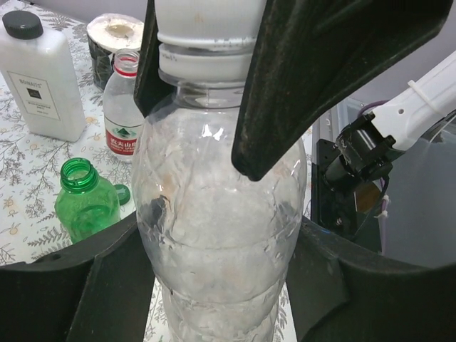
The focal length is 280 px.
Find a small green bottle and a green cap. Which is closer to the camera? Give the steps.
Small green bottle: pixel (87, 208), depth ≈ 26.4 cm
Green cap: pixel (124, 192), depth ≈ 39.9 cm
Depths: 26.4 < 39.9
Closer: small green bottle
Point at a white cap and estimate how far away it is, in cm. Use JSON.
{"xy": [224, 26], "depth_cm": 6.0}
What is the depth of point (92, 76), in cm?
52.8
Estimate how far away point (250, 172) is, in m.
0.07
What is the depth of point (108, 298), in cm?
8.0
